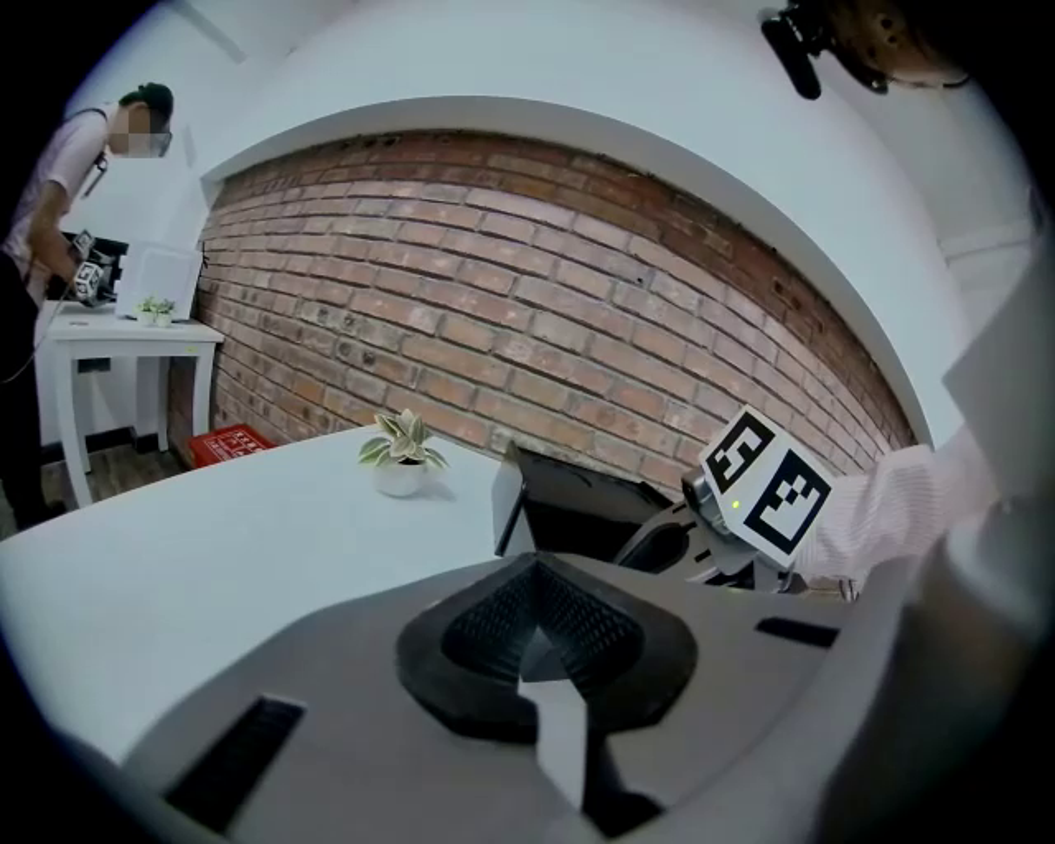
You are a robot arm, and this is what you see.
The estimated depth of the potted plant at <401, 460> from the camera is 0.241 meters.
